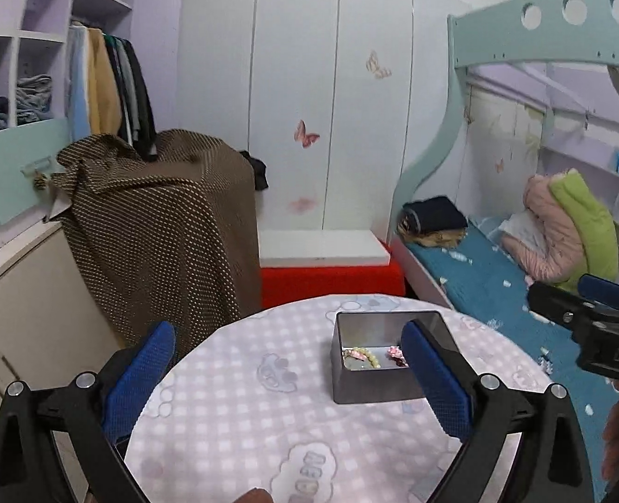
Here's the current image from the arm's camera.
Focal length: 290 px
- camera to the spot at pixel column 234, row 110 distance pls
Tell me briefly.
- The spot at pixel column 234, row 110 has a depth from the camera of 1187 mm.
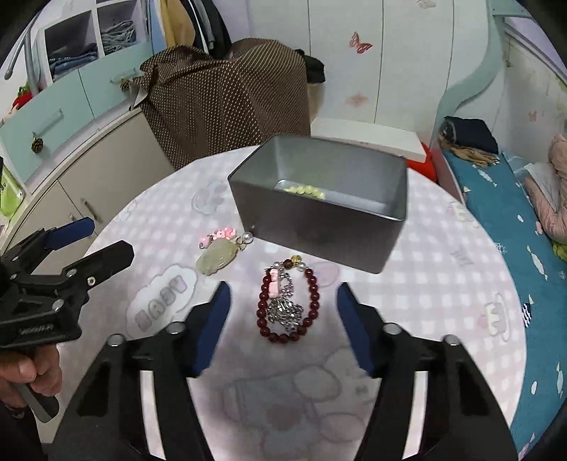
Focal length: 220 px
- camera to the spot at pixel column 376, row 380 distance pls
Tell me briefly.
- The spot at pixel column 376, row 380 has a depth from the camera of 120 mm.
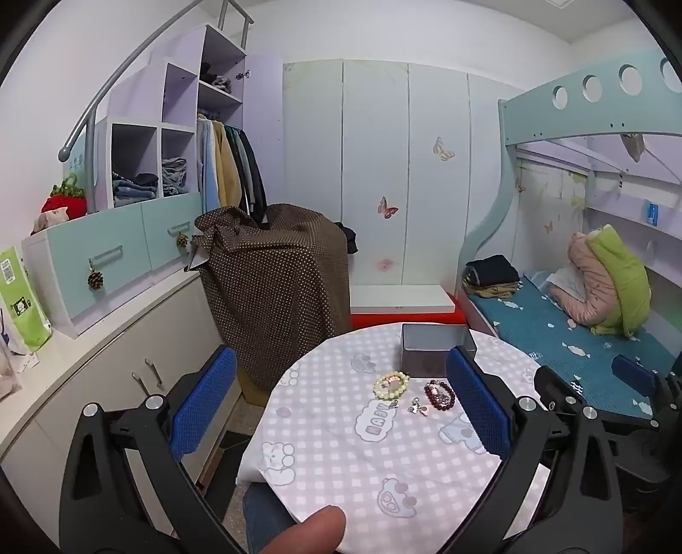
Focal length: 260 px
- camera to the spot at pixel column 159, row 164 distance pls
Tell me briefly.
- The spot at pixel column 159, row 164 has a depth from the camera of 716 mm.
